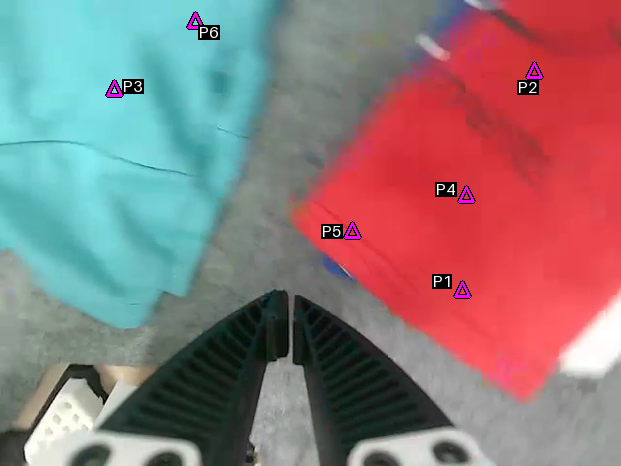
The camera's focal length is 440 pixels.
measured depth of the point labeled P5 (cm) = 18.7
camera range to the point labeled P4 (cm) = 17.6
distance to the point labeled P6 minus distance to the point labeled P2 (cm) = 3.5
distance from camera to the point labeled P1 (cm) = 18.4
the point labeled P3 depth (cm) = 20.8
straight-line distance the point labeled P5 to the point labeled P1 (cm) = 5.2
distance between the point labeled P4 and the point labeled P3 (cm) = 16.8
